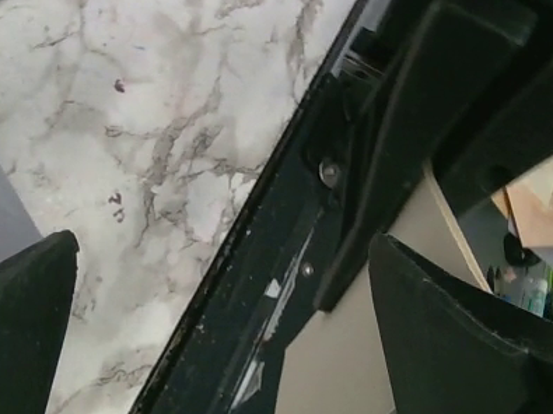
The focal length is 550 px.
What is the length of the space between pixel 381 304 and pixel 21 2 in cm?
30.6

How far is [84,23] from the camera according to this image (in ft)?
1.18

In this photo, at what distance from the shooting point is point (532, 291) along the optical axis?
0.88 meters

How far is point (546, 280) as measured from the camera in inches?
36.70

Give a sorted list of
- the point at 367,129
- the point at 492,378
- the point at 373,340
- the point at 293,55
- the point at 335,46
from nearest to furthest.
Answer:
the point at 492,378 < the point at 373,340 < the point at 367,129 < the point at 293,55 < the point at 335,46

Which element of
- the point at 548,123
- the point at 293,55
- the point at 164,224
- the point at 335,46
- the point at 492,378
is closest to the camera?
the point at 492,378

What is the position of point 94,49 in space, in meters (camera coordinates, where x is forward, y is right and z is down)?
(0.363, -0.125, -0.108)

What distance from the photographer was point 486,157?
0.505 feet

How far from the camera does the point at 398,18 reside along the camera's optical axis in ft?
0.52

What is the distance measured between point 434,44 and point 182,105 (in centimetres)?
30.5

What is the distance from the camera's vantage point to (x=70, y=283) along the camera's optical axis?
14.2 cm

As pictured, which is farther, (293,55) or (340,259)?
(293,55)

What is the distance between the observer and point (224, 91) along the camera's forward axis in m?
0.45

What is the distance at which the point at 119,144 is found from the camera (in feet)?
1.22

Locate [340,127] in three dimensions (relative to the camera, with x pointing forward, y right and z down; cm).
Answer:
(55.1, 6.4, -8.0)

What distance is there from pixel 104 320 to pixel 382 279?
0.26 metres

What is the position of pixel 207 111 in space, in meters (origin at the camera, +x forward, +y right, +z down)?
(0.435, -0.055, -0.077)

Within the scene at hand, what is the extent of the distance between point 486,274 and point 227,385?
1.552ft

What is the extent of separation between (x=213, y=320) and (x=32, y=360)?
0.31m

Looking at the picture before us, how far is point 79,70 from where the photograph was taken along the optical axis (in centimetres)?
35.4

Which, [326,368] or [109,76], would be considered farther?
[109,76]

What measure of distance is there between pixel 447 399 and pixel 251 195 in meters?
0.37

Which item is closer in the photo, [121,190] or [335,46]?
[121,190]
